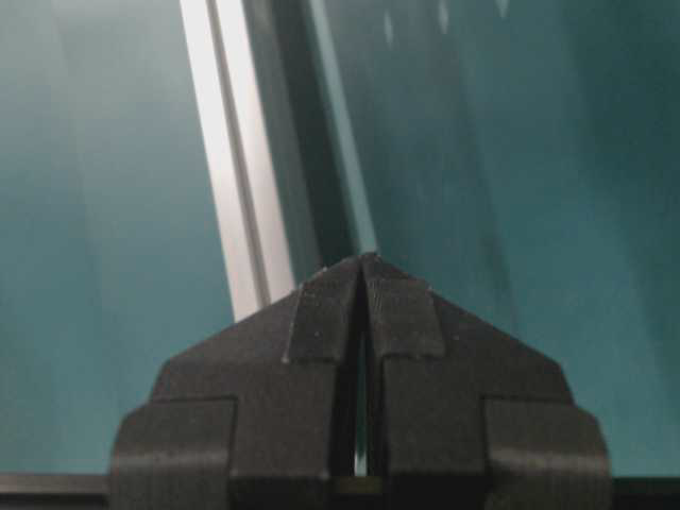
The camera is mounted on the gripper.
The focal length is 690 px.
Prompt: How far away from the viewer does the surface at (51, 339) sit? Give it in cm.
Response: 37.2cm

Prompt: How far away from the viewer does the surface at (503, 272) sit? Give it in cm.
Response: 32.1cm

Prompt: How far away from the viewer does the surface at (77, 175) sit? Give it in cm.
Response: 37.9cm

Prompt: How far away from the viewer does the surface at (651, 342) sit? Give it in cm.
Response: 30.2cm

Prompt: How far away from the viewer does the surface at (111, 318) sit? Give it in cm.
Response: 36.5cm

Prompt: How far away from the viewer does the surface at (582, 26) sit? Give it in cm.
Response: 32.5cm

